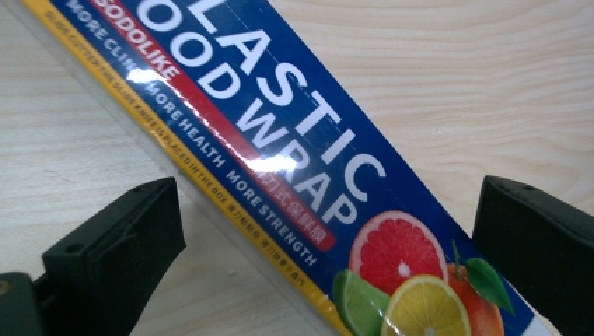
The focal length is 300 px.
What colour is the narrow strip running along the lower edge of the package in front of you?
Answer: The strip along the lower edge is yellow.
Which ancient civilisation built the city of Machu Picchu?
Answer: Machu Picchu was built by the Inca.
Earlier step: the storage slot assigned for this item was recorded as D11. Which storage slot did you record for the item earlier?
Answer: Slot D11
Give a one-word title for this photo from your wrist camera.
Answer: Packaging
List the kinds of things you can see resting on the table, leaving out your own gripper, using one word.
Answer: Box
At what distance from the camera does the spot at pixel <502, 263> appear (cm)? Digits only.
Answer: 8.2
